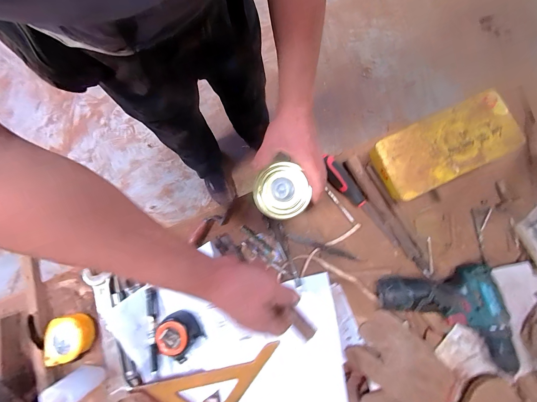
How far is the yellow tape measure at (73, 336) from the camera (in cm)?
43.8
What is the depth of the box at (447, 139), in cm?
47.7
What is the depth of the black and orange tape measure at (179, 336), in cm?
43.0
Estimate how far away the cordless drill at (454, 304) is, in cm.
42.8
